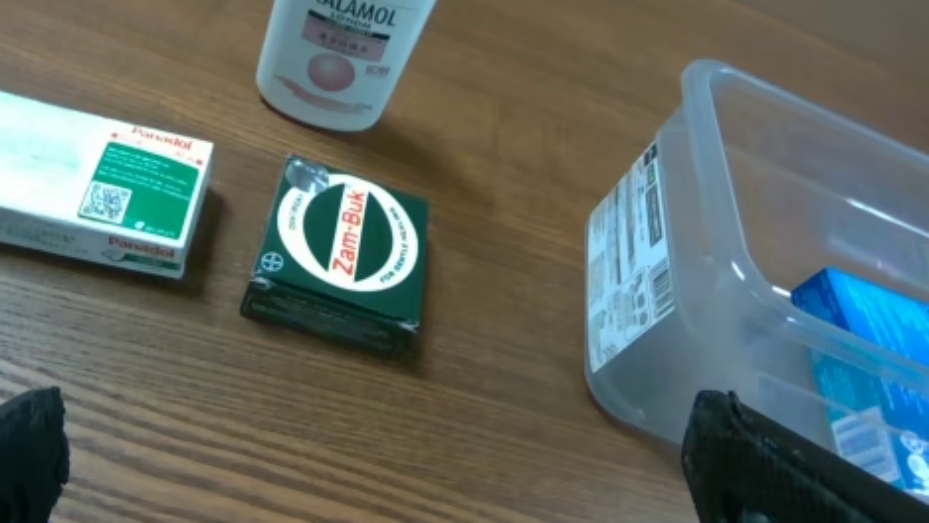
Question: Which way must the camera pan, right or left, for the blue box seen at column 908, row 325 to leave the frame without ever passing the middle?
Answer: Left

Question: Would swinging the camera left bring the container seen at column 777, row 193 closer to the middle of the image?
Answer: No

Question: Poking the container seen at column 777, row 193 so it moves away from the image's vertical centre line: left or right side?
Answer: Left

